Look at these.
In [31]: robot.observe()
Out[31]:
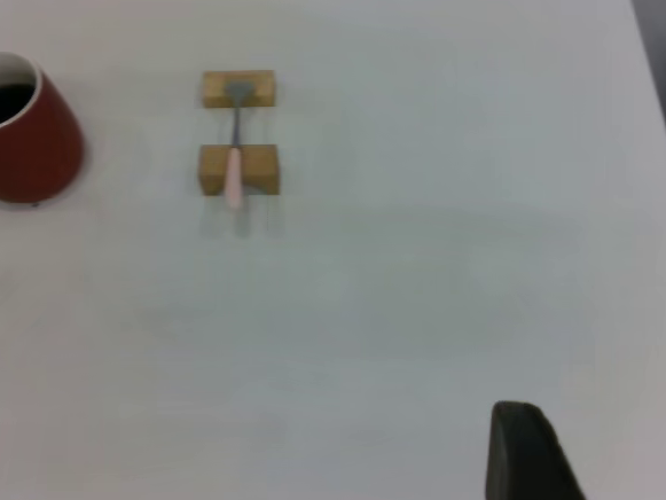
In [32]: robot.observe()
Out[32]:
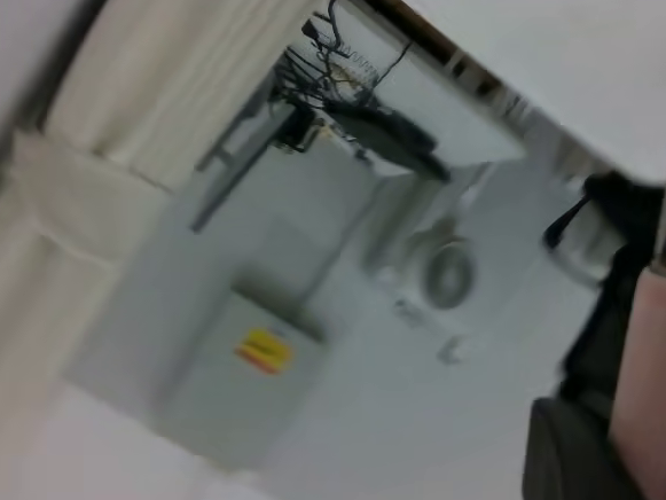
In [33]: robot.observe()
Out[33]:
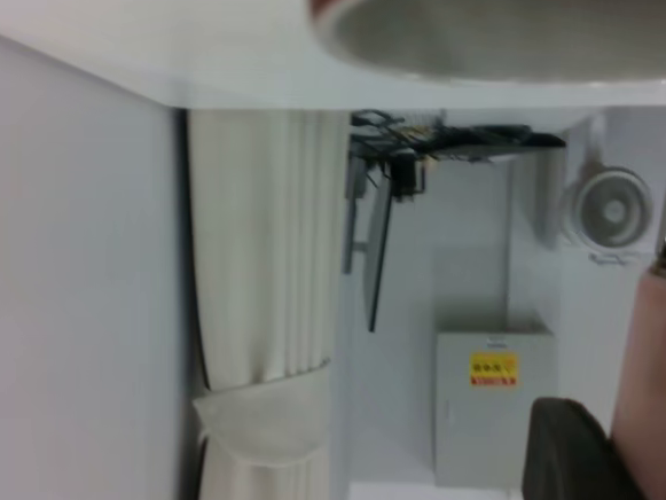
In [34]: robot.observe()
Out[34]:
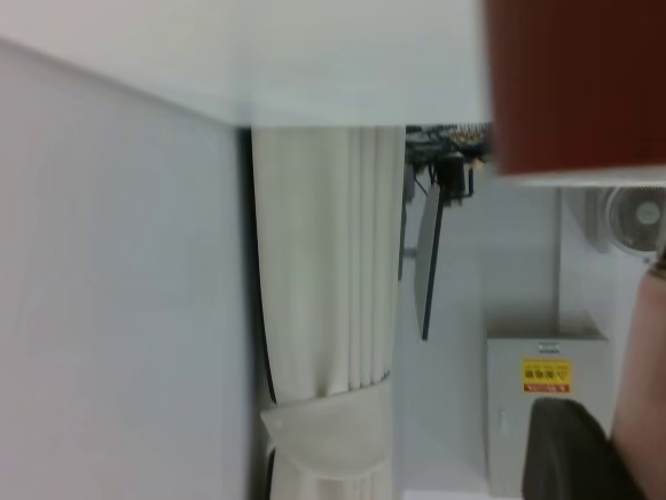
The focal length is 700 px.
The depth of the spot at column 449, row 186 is 2.102 m.
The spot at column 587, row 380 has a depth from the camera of 2.826 m.
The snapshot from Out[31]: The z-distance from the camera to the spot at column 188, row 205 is 0.590 m.
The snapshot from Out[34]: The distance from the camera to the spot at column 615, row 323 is 2.780 m.
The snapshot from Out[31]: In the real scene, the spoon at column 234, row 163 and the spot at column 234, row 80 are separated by 0.120 m, point to point.
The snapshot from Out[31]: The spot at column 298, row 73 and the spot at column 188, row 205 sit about 0.177 m from each other.
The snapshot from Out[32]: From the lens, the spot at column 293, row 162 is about 2.836 m away.
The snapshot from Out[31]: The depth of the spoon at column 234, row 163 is 0.561 m.
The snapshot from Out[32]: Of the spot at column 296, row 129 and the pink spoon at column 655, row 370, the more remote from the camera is the spot at column 296, row 129.
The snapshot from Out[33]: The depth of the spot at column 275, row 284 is 0.759 m.
